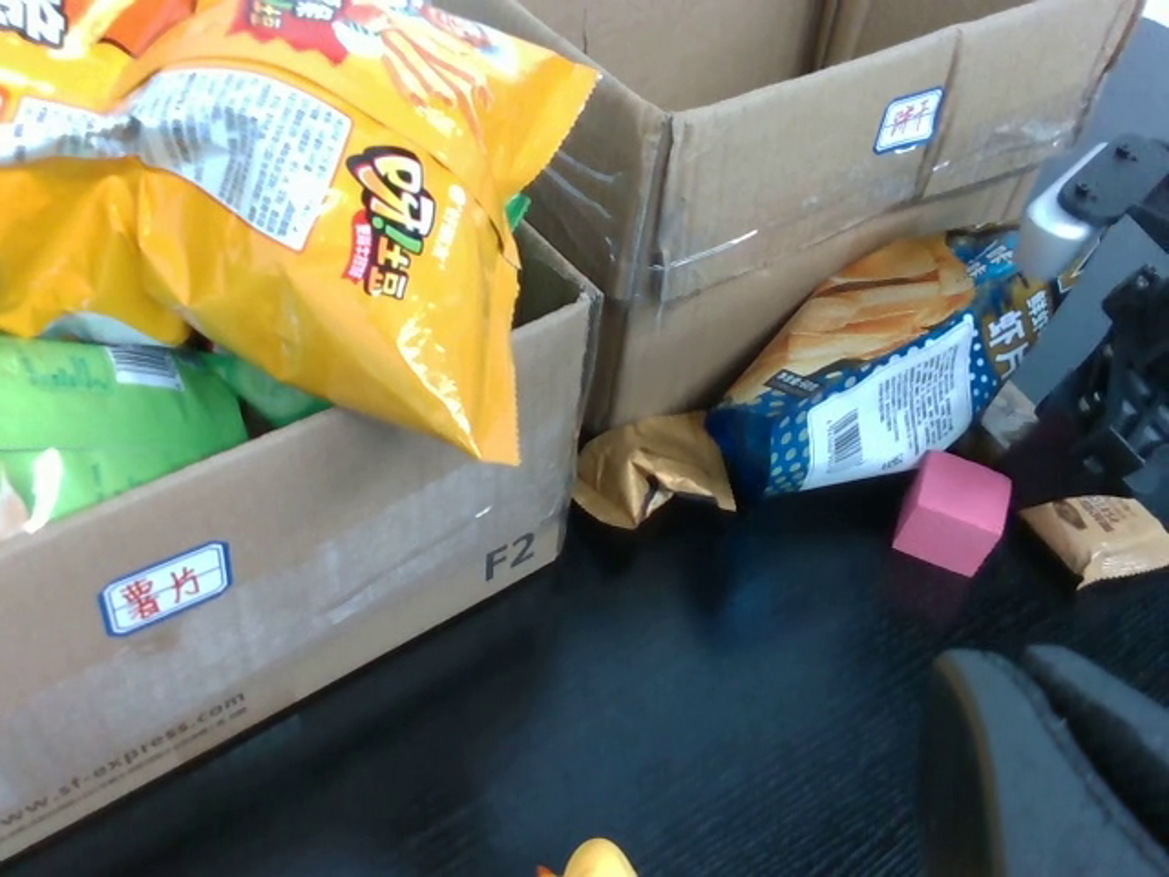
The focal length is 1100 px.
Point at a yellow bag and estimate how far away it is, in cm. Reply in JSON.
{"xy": [358, 141], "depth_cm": 31.8}
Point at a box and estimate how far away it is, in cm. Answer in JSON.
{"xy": [302, 552], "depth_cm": 37.4}
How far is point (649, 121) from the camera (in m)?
0.420
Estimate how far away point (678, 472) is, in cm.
52.0
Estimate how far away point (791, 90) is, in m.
0.434
